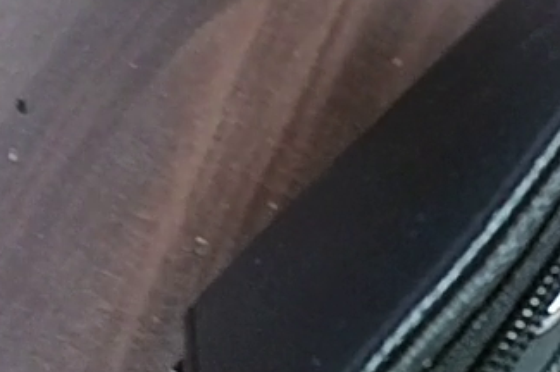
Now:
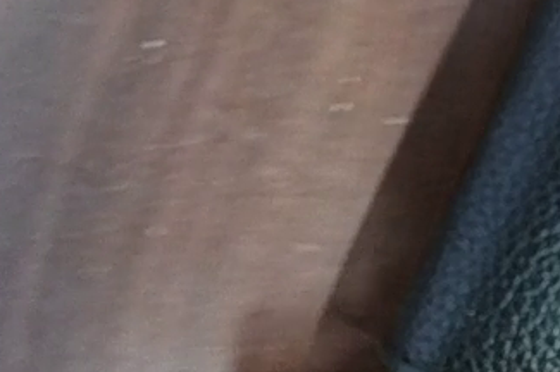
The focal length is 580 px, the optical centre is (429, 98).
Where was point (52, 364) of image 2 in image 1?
out of view
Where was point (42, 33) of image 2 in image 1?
[118, 221]
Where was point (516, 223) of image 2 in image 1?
moved
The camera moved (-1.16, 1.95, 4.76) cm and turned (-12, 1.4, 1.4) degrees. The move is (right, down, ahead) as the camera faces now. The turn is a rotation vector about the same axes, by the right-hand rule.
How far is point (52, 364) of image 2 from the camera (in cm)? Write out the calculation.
In image 1: out of view, so can't triangulate
Depth ≈ 8.8 cm
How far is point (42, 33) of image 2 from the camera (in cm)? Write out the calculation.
In image 1: (118, 221)
Lens distortion: too large to triangulate
Depth ≈ 10.1 cm
